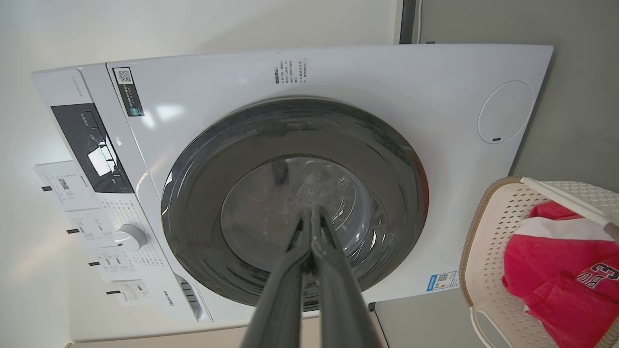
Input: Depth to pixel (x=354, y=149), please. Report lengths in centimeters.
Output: Around 35.3 centimeters.
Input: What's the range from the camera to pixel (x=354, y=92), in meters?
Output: Around 0.341 meters.
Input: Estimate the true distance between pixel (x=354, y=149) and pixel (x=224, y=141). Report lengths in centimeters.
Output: Around 19.0 centimeters.
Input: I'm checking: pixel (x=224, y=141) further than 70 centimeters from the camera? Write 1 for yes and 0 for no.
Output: 0
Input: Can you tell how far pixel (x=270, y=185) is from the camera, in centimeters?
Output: Around 42.7 centimeters.
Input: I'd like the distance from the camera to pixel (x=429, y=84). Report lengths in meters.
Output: Around 0.343 meters.
